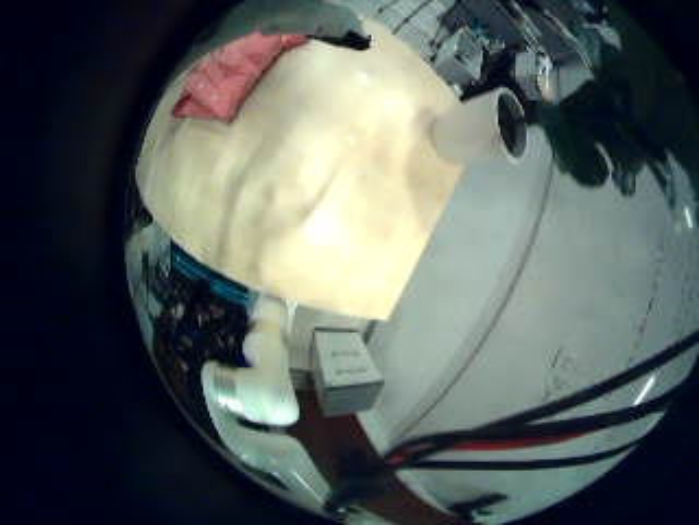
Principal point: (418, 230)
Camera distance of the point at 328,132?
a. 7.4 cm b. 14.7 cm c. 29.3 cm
c.
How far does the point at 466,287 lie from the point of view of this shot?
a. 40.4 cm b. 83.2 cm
b.
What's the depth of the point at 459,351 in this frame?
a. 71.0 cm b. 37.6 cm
a.
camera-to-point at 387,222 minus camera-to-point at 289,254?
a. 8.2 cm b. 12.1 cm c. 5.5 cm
b.
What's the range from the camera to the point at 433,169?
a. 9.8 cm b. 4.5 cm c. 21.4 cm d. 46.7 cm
d.
